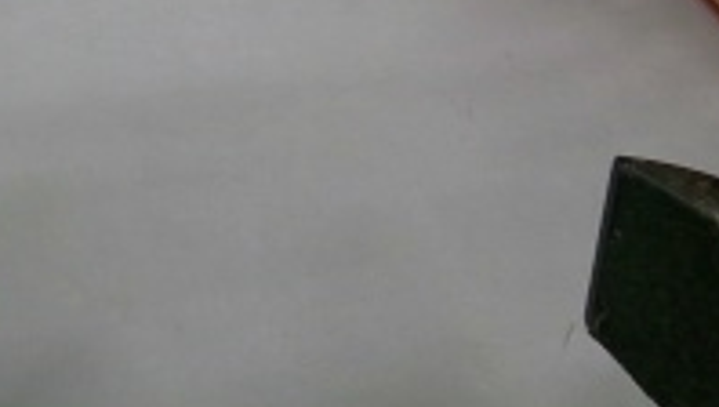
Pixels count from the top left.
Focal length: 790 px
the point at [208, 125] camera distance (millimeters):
159
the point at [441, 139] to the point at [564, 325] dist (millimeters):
43
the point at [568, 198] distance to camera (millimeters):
163
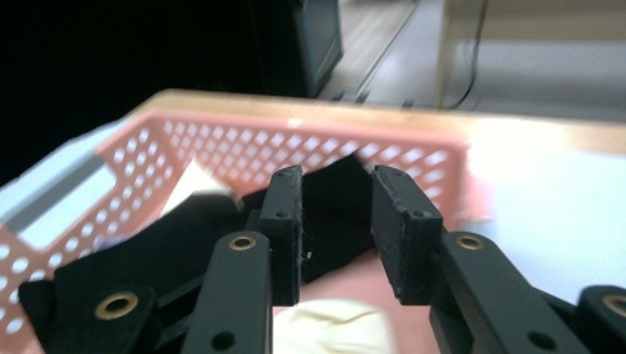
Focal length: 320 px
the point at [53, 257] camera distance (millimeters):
243
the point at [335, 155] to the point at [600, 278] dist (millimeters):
189
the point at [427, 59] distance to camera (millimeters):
1917
